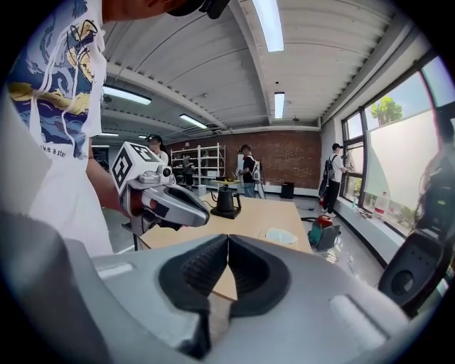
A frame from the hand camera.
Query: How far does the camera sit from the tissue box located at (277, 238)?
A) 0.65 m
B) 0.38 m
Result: B
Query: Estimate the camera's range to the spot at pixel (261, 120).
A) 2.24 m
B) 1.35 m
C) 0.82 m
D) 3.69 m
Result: D
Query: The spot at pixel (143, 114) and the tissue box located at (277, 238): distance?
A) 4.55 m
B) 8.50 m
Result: A
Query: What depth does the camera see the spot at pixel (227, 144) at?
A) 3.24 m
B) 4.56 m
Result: B
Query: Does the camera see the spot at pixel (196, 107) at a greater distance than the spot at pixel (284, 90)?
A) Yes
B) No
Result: A
